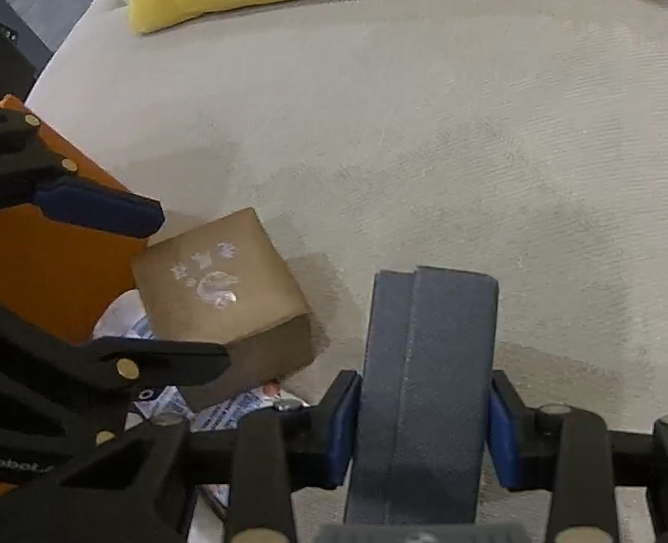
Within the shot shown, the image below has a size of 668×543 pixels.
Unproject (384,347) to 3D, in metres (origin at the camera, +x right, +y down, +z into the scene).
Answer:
(0.011, 0.017, 0.122)

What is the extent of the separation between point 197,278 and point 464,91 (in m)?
0.162

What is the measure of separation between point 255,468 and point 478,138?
21.3cm

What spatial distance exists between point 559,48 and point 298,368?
209mm

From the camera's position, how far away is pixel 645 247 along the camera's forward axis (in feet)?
0.666

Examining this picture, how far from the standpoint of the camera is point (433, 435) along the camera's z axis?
11.5 cm

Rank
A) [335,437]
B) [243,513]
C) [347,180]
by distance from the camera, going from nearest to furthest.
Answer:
[243,513] → [335,437] → [347,180]

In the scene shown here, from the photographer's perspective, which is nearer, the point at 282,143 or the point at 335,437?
the point at 335,437

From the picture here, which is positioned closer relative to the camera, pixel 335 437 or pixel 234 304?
pixel 335 437

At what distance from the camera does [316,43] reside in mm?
326

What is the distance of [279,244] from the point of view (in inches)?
10.62

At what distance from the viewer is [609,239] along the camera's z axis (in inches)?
8.28

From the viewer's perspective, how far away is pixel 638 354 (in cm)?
19.0

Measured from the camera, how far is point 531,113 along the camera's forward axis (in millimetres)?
247

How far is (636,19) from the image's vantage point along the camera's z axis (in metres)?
0.246

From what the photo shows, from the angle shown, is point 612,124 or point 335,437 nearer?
point 335,437

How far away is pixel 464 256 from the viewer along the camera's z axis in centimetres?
23.3

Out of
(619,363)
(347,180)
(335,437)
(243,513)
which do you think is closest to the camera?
(243,513)

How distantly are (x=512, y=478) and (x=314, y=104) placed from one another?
0.253 metres

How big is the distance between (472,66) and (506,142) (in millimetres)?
55

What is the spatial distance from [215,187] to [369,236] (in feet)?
0.337

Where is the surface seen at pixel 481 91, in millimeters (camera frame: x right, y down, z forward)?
(73, -92, 263)

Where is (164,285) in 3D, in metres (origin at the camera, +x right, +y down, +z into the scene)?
(-0.069, 0.006, 0.215)
